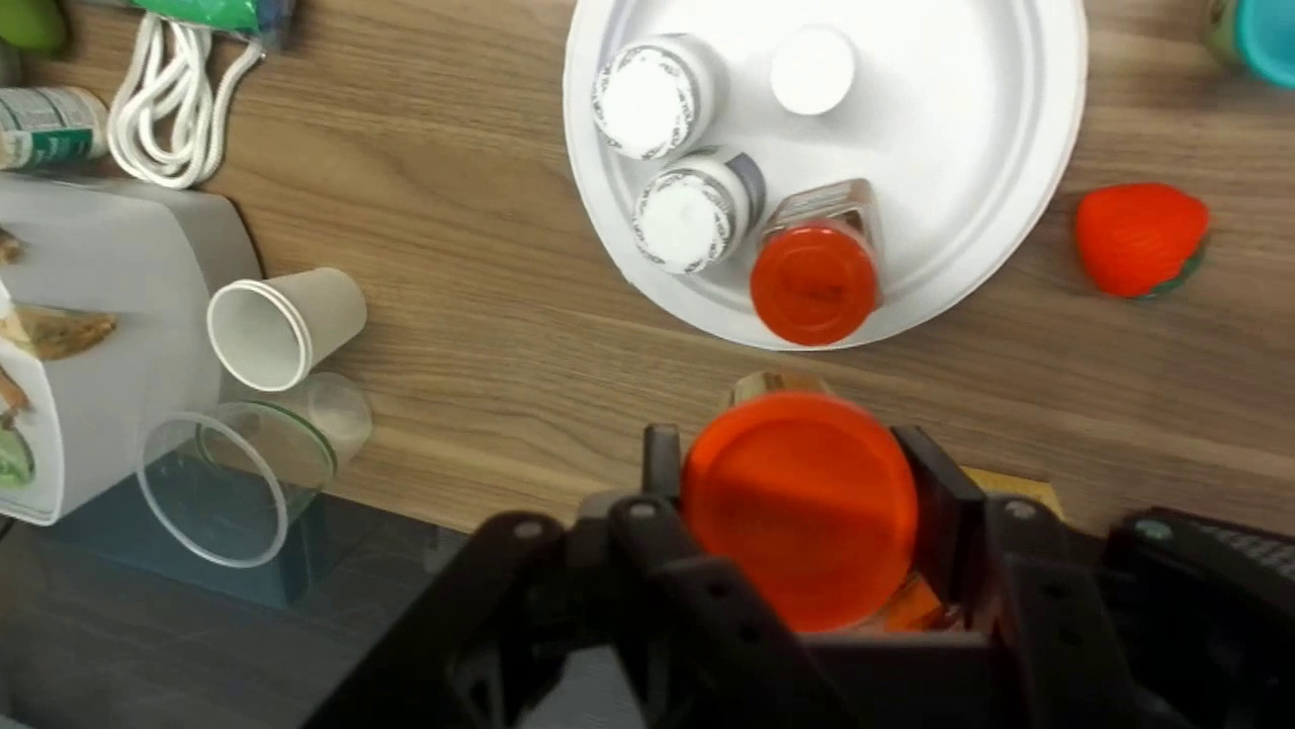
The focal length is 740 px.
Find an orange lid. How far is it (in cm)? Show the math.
Position in the image: (797, 497)
Edges: (719, 418), (901, 585)
Span in pixels = sqrt((901 - 719)**2 + (585 - 418)**2) = 247 px
True span ~ 4.9 cm
Distance = focal length * true span / span in pixels = 740 * 4.9 / 247 = 14.7 cm
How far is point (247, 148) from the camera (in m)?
0.428
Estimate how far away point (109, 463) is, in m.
0.383
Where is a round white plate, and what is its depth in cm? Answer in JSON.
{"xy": [951, 128], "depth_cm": 32.3}
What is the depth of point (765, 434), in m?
0.152
